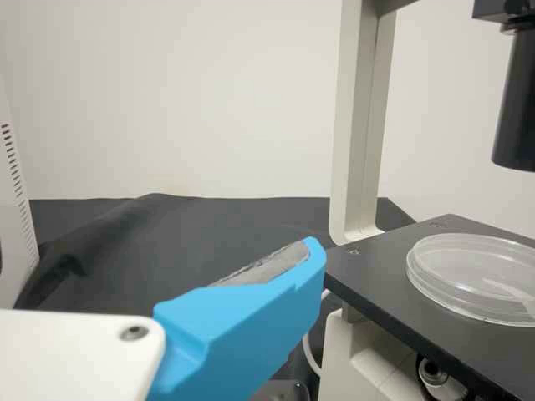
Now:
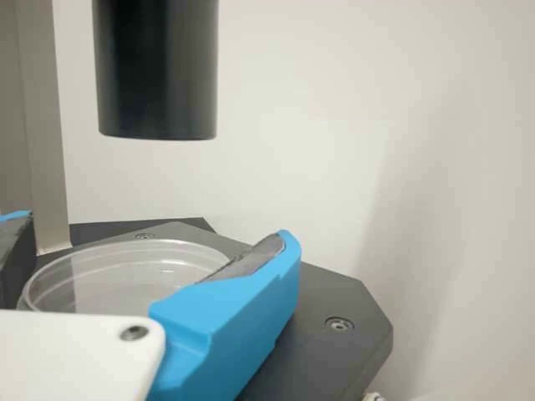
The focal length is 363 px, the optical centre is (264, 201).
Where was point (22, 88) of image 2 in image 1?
[369, 118]
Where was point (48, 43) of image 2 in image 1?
[387, 86]
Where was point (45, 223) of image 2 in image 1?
[362, 214]
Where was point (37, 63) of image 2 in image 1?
[379, 100]
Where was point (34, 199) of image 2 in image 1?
[360, 196]
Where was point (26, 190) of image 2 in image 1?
[357, 189]
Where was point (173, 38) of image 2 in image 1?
out of view
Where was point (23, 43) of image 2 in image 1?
[376, 87]
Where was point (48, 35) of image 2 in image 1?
[389, 80]
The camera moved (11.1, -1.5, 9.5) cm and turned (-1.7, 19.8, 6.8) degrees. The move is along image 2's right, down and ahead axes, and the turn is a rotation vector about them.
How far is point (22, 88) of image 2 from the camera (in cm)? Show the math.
Same point in image 1: (369, 118)
Lens distortion: small
Without the rotation = (369, 118) rotated by (1.7, -19.8, -6.8) degrees = (230, 105)
Shift in x = 230 - 22 = 208 px
Pixels from centre = 230 - 264 = -34 px
Depth = (focal length * move right - pixels from centre * move ahead) / shift = (363 * 11.1 - (-34) * 9.5) / 208 = (4029.3 - (-323)) / 208 = 4352.3 / 208 = 20.9 cm
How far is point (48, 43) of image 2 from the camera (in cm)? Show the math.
Same point in image 1: (387, 86)
Lens distortion: small
Without the rotation = (387, 86) rotated by (1.7, -19.8, -6.8) degrees = (244, 74)
Shift in x = 244 - 48 = 196 px
Pixels from centre = 244 - 264 = -20 px
Depth = (focal length * move right - pixels from centre * move ahead) / shift = (363 * 11.1 - (-20) * 9.5) / 196 = (4029.3 - (-190)) / 196 = 4219.3 / 196 = 21.5 cm
